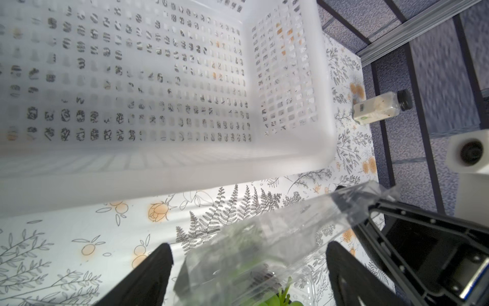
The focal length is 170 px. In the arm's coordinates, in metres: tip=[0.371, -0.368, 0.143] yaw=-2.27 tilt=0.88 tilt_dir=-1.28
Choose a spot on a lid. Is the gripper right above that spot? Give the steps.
Lid: pixel (405, 100)
Where the gripper would land: (187, 222)
Offset right in the image ≈ 0.395 m
Offset up in the image ≈ 0.206 m
Image right, in the arm's axes = (cos(yaw), sin(yaw)) = (cos(-2.27), sin(-2.27)) = (-0.644, -0.765)
Image up, in the arm's axes = (-sin(yaw), cos(yaw)) = (0.765, -0.644)
Move = offset right × image right + offset up × image up = 0.395 × (-0.644, -0.765) + 0.206 × (0.765, -0.644) = (-0.097, -0.435) m
Target = tip + move = (0.371, -0.368) + (-0.097, -0.435) = (0.274, -0.803) m
Length of the move = √((-0.097)² + (-0.435)²) = 0.446 m
Lined up (within 0.02 m)? 0.446 ≥ 0.02, so no
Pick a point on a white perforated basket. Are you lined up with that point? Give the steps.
White perforated basket: pixel (157, 97)
Where the gripper would land: (187, 222)
Offset right in the image ≈ -0.046 m
Offset up in the image ≈ 0.127 m
Image right, in the arm's axes = (cos(yaw), sin(yaw)) = (cos(-2.27), sin(-2.27)) = (-0.644, -0.765)
Image up, in the arm's axes = (-sin(yaw), cos(yaw)) = (0.765, -0.644)
Move = offset right × image right + offset up × image up = -0.046 × (-0.644, -0.765) + 0.127 × (0.765, -0.644) = (0.127, -0.047) m
Target = tip + move = (0.371, -0.368) + (0.127, -0.047) = (0.498, -0.415) m
Length of the move = √(0.127² + (-0.047)²) = 0.135 m
Lined up (within 0.02 m)? 0.135 ≥ 0.02, so no
